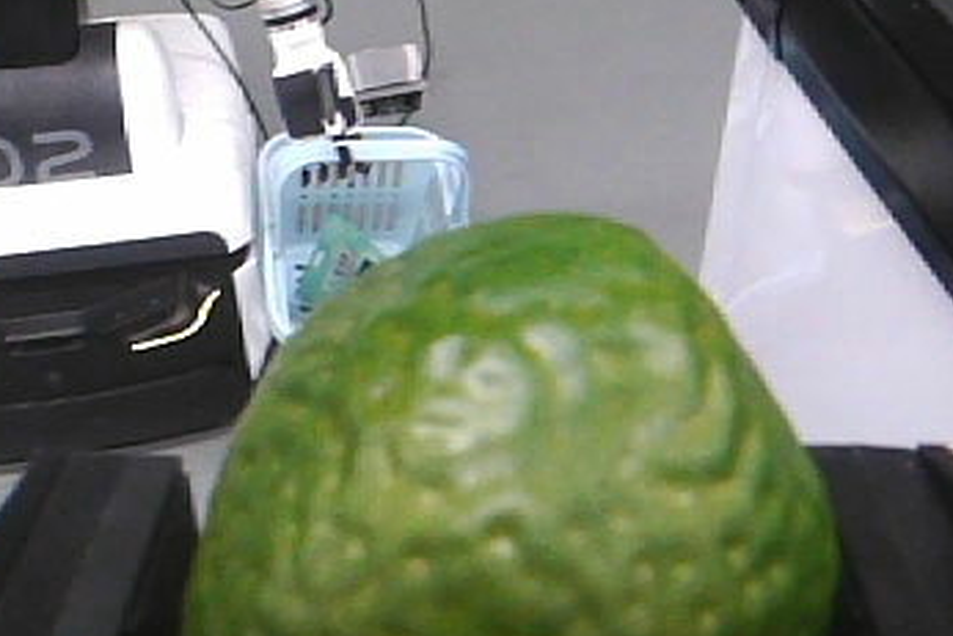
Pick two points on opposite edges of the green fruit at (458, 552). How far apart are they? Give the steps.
Actual size ≈ 4.8 cm
Endpoints: (199, 552), (835, 552)
Size in pixels = 835 - 199 = 636 px
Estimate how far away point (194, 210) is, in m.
1.50
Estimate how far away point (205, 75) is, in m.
1.67
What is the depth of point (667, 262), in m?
0.12
